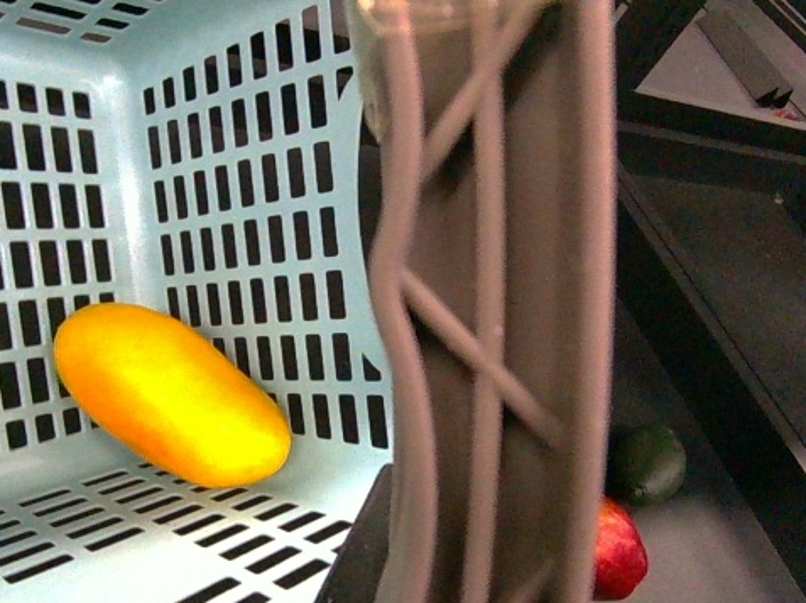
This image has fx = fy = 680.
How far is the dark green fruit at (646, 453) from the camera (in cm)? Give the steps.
True size ≈ 7.7 cm
Endpoints: (646, 426), (646, 504)
Size in the image = 504 - 426 = 78 px
Depth = focal length · true size / size in the image = 680 · 7.7 / 78 = 67.1 cm
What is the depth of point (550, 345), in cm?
6.7
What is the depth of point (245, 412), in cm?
31.6
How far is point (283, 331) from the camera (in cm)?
31.5
